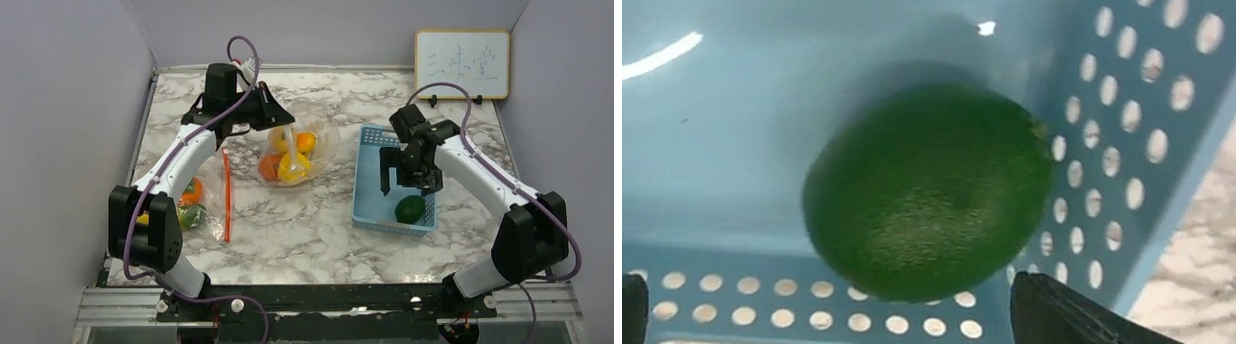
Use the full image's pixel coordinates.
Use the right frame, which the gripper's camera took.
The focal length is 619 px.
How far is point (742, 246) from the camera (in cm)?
26.0
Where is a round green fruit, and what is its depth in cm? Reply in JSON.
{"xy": [924, 191], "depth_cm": 18.3}
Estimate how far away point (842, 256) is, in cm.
19.7
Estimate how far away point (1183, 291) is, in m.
0.287
